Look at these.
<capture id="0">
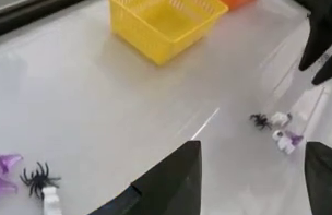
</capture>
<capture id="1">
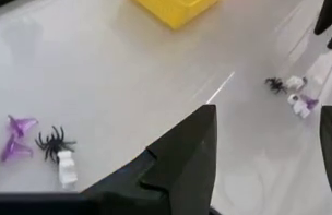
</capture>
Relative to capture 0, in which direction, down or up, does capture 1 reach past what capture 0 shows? down
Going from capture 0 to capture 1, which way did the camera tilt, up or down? down
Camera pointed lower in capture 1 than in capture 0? yes
